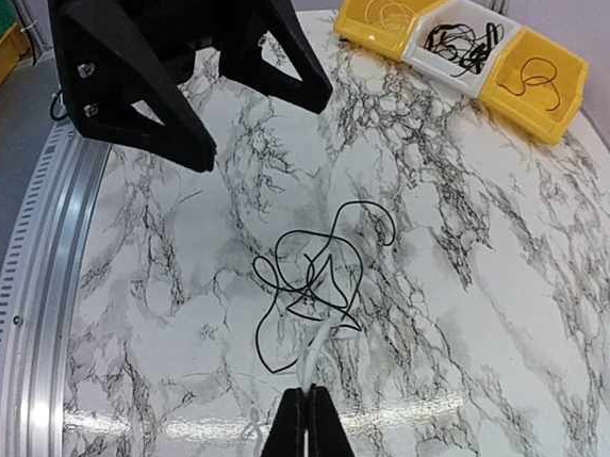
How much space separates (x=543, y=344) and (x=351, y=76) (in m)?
0.409

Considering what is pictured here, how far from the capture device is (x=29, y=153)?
435mm

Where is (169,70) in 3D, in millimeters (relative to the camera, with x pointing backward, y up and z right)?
(-164, 79, -68)

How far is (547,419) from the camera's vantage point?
0.809 ft

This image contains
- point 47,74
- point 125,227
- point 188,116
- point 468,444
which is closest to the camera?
point 188,116

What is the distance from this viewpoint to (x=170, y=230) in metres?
0.357

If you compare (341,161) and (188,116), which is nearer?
(188,116)

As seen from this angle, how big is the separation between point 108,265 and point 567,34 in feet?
2.547

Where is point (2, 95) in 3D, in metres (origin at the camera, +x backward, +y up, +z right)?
(-0.534, 0.265, -0.615)

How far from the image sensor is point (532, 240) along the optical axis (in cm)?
34.0

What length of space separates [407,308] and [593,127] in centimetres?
45.0

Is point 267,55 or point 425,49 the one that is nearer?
point 425,49

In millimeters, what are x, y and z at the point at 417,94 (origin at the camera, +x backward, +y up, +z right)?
(-459, 181, 153)

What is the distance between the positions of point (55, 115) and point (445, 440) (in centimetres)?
65.9

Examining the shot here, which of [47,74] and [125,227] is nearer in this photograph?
[125,227]

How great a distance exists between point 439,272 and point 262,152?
0.754 ft

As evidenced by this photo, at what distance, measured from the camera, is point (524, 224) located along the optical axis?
0.350 metres

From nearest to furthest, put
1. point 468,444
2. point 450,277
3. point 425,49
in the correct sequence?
point 468,444 → point 450,277 → point 425,49

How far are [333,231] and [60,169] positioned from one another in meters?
0.369

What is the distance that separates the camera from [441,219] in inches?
14.01

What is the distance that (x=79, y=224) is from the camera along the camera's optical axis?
0.368 metres

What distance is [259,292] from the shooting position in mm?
322

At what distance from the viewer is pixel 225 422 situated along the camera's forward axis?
0.863 ft
